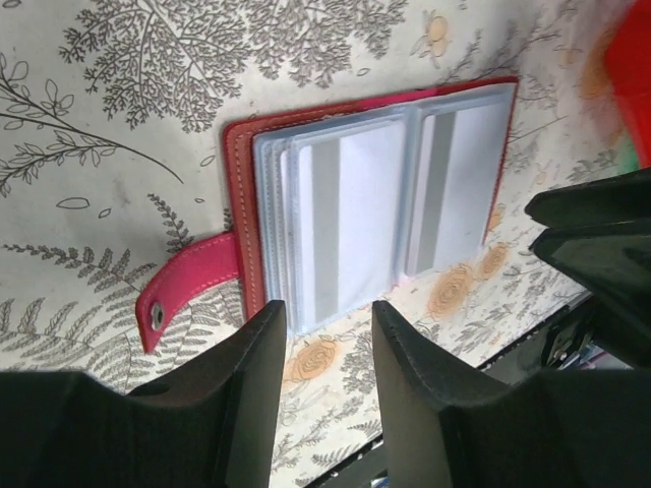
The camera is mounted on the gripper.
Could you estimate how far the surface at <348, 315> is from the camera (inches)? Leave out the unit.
9.3
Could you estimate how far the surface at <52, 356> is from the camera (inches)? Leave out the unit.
6.0
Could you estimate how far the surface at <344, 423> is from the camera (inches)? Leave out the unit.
11.3
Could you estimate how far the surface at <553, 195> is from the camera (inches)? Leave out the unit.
8.1
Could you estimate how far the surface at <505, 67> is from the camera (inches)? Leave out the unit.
8.6
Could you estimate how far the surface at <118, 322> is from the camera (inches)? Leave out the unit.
6.4
